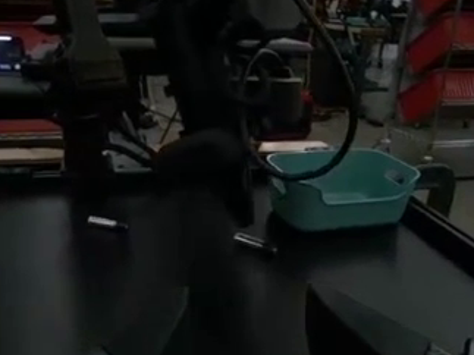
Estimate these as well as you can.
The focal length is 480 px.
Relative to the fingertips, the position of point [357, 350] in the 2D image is lower.
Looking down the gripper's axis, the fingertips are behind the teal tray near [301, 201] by 37.3 centimeters.
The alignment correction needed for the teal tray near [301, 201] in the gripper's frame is 9.4 centimeters right and 9.8 centimeters down.
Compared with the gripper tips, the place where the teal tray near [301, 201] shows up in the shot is higher.
